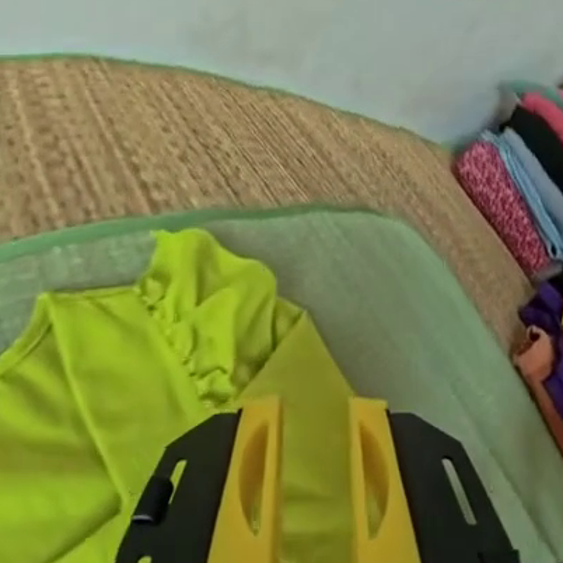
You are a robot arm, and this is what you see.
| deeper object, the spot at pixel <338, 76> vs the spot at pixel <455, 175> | spot at pixel <455, 175> |
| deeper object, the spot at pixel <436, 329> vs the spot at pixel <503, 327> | spot at pixel <503, 327> |
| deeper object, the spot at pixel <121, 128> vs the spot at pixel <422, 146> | spot at pixel <422, 146> |
